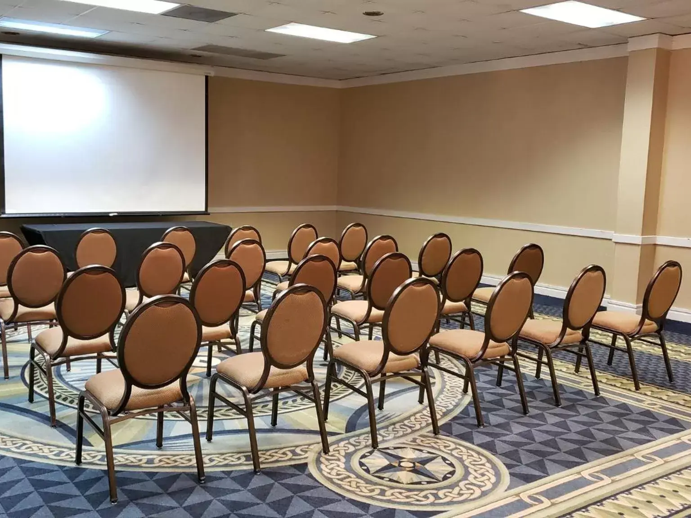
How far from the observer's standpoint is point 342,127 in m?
11.9

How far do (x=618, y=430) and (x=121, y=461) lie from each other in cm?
298

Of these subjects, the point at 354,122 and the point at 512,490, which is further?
the point at 354,122

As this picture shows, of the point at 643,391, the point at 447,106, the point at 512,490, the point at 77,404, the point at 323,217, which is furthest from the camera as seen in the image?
the point at 323,217

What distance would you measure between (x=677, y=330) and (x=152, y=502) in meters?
6.10

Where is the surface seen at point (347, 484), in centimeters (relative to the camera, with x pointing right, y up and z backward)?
(1, -112, -344)

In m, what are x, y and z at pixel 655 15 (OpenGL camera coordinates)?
(2.81, 2.22, -6.50)

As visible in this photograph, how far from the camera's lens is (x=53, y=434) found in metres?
3.90

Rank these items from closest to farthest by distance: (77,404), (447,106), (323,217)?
1. (77,404)
2. (447,106)
3. (323,217)

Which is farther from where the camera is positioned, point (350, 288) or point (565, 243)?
point (565, 243)

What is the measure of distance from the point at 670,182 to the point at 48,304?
6428 mm

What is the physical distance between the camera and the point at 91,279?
3.87m

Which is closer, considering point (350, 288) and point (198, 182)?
point (350, 288)

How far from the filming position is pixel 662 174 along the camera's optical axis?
778 centimetres

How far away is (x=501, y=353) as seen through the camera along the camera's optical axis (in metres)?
4.49

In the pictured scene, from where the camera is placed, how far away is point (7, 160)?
832 cm

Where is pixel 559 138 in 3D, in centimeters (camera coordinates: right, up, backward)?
(261, 148, -868)

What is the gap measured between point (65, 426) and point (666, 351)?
436 centimetres

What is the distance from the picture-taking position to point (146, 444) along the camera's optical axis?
12.5 feet

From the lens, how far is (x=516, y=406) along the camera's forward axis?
475 cm

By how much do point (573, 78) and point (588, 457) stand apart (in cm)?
577

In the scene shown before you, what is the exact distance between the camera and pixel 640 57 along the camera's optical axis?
7.54m

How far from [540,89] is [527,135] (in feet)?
1.90
